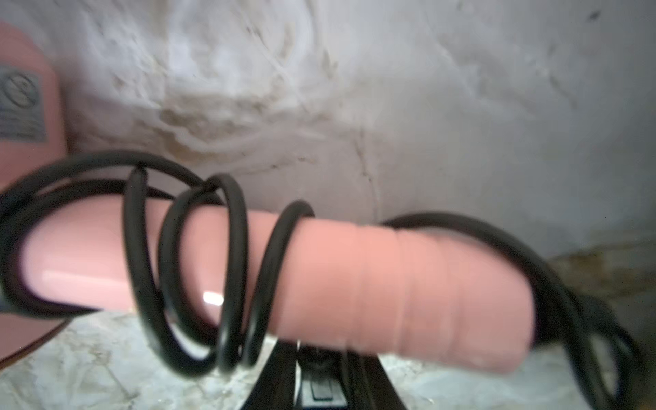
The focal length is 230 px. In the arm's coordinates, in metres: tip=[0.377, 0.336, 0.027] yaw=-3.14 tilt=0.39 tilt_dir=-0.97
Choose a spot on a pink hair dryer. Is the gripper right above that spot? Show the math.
Pink hair dryer: at (217, 268)
Spot straight below the gripper: (324, 334)
Error right in the picture ≈ -0.022 m
Error up in the picture ≈ 0.039 m
Picture right, in the arm's axes = (cos(yaw), sin(yaw)) = (cos(-3.14), sin(-3.14)) = (-1.000, -0.002)
Picture up, in the arm's axes = (-sin(yaw), cos(yaw)) = (0.002, -1.000)
Move = error right × picture right + error up × picture up = -0.022 × (-1.000, -0.002) + 0.039 × (0.002, -1.000) = (0.022, -0.039) m
New position = tip + move = (0.377, 0.336) + (0.022, -0.039) = (0.399, 0.297) m
Distance to move = √(0.022² + (-0.039)²) = 0.045 m
Lined up (within 0.02 m)? 0.045 ≥ 0.02, so no
